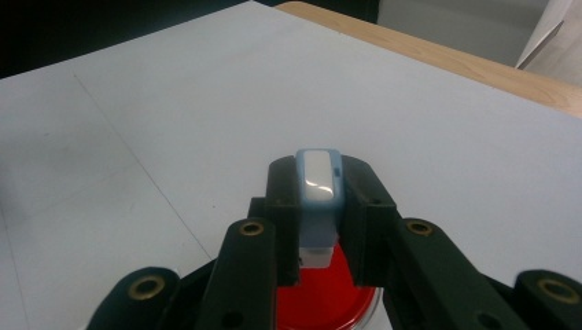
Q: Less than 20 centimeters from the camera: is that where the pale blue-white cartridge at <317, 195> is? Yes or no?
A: yes
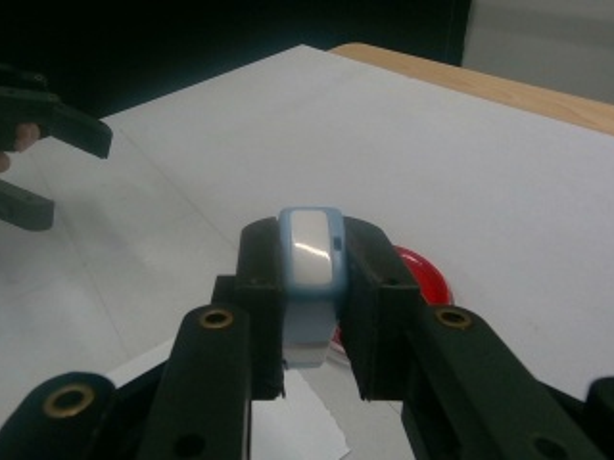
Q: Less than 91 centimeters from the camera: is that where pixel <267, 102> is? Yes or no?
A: yes
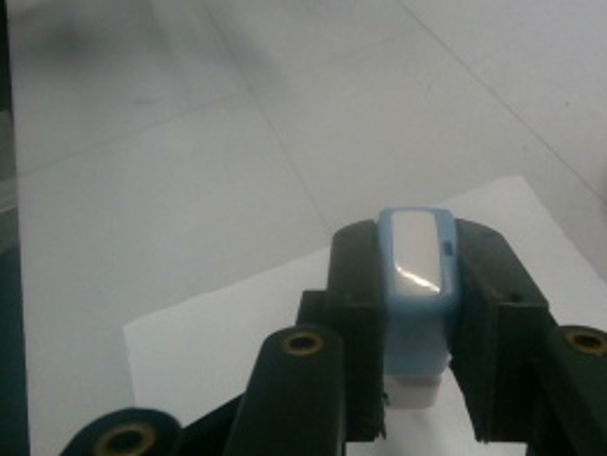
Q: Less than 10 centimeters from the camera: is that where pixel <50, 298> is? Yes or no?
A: no
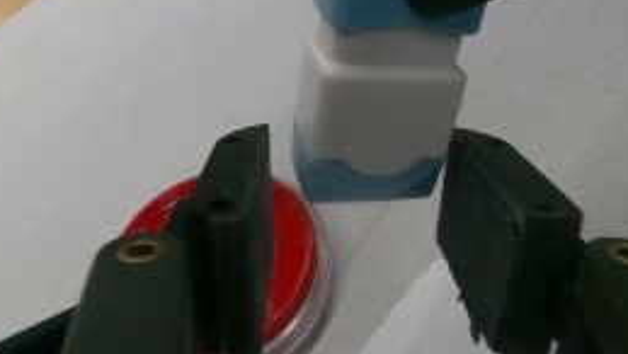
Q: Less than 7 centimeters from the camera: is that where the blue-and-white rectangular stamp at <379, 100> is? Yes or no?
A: no
